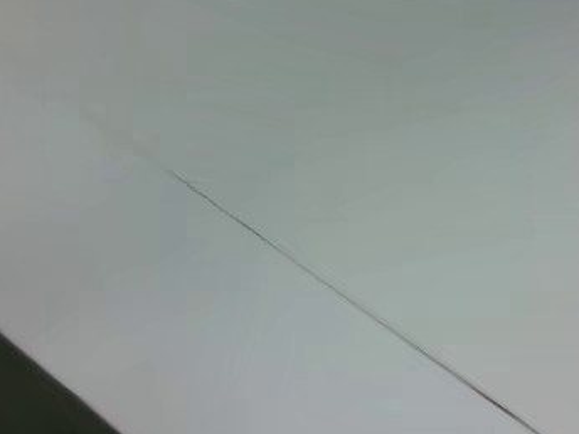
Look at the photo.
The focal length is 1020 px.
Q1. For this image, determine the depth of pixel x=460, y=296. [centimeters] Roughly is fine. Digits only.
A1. 39

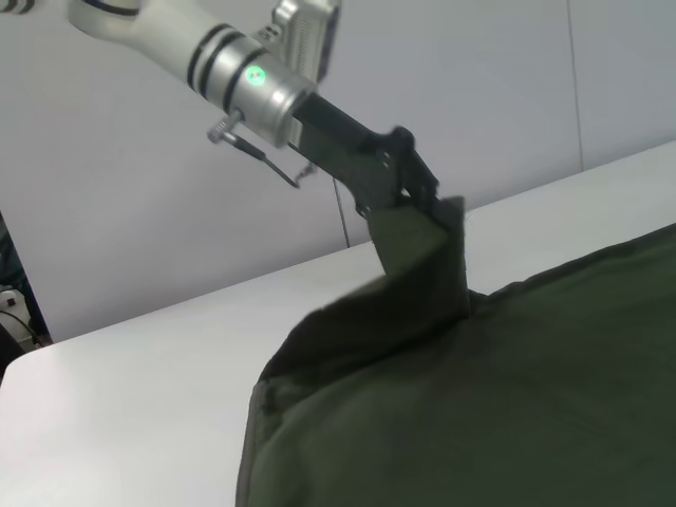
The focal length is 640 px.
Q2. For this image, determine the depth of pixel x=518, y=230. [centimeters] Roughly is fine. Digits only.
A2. 79

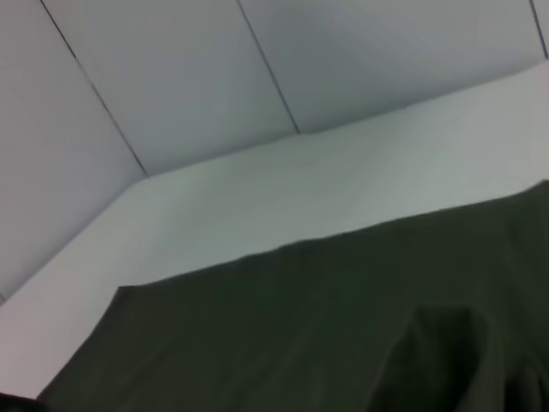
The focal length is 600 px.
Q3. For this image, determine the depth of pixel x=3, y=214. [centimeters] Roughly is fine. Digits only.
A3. 99

